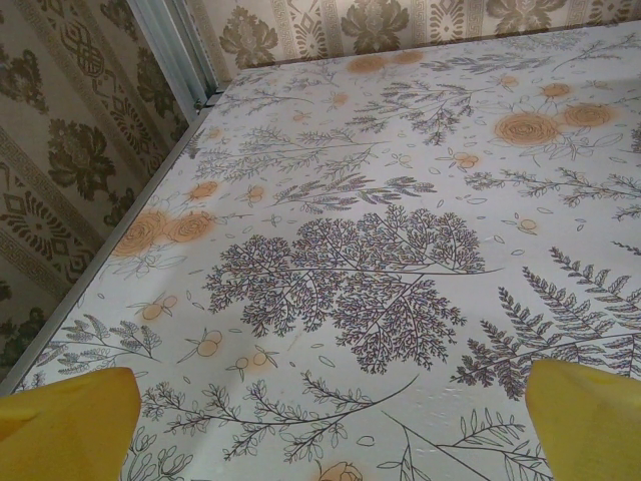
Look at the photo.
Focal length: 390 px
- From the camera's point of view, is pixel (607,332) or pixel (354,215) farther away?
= pixel (354,215)
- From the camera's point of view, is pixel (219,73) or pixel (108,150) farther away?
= pixel (219,73)
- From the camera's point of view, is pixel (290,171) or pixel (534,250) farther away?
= pixel (290,171)
